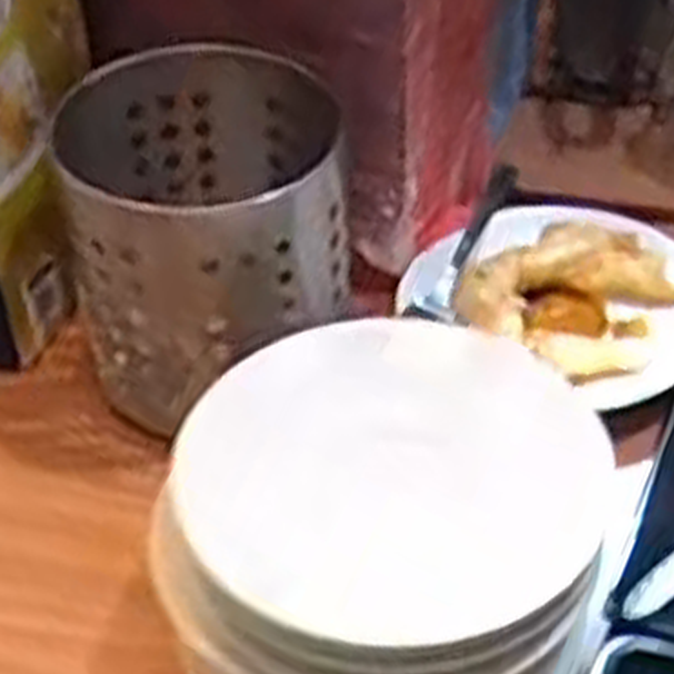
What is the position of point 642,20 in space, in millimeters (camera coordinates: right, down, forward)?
(178, -185, 814)

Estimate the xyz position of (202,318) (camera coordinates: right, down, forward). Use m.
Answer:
(-0.054, -0.007, 0.575)

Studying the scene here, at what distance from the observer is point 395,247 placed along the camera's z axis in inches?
26.48

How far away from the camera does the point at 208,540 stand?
45.1 centimetres

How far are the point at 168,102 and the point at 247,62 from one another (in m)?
0.044

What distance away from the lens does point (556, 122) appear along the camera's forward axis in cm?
80.9

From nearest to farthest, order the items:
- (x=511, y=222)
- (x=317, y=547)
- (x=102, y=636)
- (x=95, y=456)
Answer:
(x=317, y=547) → (x=102, y=636) → (x=95, y=456) → (x=511, y=222)

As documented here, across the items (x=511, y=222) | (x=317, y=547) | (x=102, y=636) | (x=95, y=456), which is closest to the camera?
(x=317, y=547)

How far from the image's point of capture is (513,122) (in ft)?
2.594

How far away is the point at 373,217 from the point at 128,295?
0.445ft

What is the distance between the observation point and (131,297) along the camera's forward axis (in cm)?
57.5

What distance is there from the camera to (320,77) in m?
0.638

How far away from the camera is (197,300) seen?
1.874ft

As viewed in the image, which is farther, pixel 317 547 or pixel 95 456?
pixel 95 456

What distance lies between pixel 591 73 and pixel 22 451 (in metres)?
0.397

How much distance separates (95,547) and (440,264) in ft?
0.720

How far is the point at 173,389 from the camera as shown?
59.7 cm

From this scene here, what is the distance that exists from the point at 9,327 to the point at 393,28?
21.8cm

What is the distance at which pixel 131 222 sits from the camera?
21.83 inches

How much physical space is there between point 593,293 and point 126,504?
24.4cm

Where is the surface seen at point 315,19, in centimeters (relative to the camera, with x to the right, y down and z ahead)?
(-0.9, -13.9, 62.1)

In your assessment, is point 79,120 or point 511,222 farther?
point 511,222
